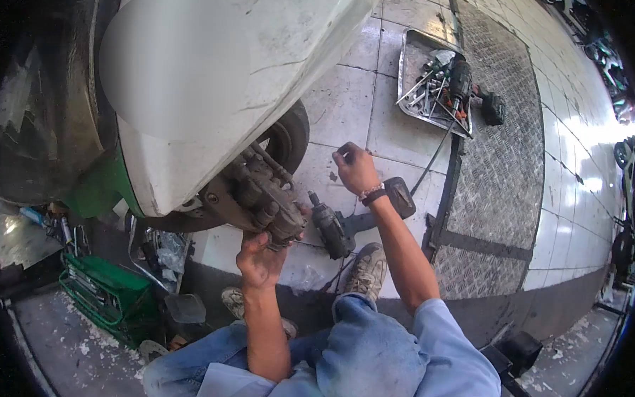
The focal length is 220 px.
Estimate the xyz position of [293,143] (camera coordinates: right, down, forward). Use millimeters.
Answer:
(-53, -118, 459)

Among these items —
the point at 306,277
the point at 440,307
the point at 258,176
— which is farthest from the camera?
the point at 306,277

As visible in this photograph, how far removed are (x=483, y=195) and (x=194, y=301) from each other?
3.661 feet

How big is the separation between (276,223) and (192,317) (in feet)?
2.391

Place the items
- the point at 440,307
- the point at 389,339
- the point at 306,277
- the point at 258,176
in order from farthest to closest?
1. the point at 306,277
2. the point at 440,307
3. the point at 258,176
4. the point at 389,339

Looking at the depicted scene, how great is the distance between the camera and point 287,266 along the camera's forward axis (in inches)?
25.25

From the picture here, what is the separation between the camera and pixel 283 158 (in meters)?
0.497

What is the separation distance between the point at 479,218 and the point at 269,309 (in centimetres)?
72.8

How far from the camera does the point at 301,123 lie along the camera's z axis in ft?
1.343

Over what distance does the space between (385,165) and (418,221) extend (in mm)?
206

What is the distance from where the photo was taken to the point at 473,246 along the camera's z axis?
62.3 centimetres

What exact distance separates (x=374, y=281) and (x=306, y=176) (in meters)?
0.369

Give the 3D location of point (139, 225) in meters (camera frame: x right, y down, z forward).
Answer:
(-0.682, 0.106, 0.623)

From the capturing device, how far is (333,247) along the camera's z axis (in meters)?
0.575

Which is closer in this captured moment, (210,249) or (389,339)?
(389,339)

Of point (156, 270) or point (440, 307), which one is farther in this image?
point (156, 270)

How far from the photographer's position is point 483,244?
621mm

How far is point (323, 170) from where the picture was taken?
0.638m

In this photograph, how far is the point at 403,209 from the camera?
559 millimetres

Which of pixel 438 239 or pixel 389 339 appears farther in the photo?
pixel 438 239

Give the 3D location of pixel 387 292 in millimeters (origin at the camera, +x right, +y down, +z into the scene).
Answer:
(229, 306, 635)

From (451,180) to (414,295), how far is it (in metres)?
0.428

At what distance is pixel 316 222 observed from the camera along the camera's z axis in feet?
1.901
